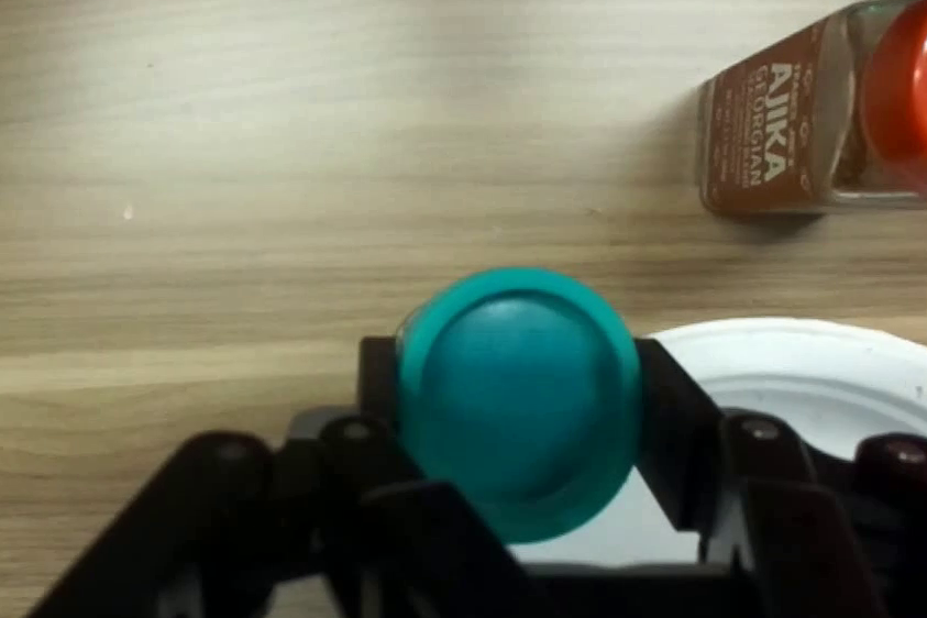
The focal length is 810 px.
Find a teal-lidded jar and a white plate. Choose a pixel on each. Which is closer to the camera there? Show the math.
Teal-lidded jar: at (519, 412), depth ≈ 15.6 cm
White plate: at (851, 383), depth ≈ 21.3 cm
Comparison: 15.6 < 21.3
Answer: teal-lidded jar
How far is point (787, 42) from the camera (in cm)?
19.6
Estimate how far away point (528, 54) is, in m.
0.251
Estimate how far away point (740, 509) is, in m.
0.098
